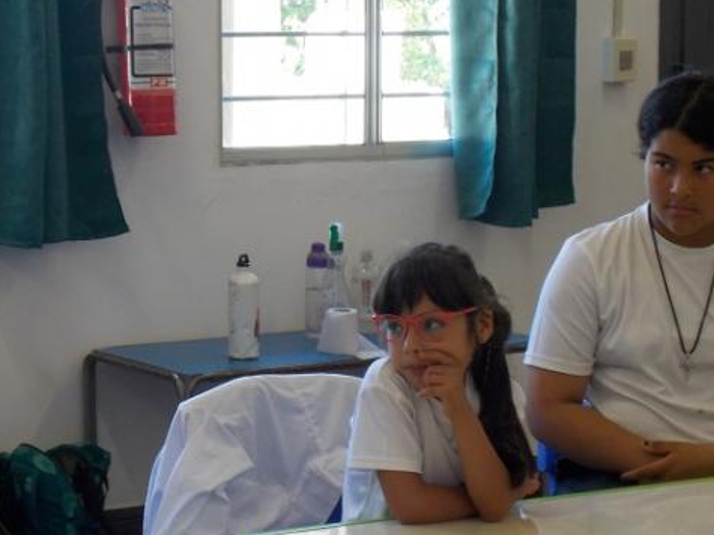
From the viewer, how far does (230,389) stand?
274 cm

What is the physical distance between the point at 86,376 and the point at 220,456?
177cm

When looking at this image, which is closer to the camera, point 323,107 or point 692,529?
point 692,529

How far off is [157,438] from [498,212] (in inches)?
42.9

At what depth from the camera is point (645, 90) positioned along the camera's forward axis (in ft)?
17.0

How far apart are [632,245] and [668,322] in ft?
0.45

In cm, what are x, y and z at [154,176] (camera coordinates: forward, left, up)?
(448, 50, 22)

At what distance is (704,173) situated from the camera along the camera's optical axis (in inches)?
111

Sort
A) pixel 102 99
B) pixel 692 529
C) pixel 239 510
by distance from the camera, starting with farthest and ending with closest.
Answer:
pixel 102 99
pixel 239 510
pixel 692 529

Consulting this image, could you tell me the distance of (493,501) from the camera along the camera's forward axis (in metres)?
2.34

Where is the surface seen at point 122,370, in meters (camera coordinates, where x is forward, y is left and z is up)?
(4.46, 0.57, -0.25)

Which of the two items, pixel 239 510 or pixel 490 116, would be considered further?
pixel 490 116

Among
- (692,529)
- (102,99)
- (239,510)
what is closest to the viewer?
(692,529)

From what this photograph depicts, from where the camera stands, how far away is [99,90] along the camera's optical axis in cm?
426

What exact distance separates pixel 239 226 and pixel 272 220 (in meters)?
0.09

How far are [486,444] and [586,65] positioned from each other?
9.59 ft

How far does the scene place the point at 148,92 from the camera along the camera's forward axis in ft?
14.2

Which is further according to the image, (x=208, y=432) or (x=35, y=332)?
(x=35, y=332)

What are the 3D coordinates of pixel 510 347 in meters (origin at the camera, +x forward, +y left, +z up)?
(4.55, -0.38, -0.20)

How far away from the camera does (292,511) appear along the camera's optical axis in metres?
2.80

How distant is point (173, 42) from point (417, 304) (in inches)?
86.9

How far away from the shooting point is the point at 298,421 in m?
2.80

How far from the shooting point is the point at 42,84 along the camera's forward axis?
412cm
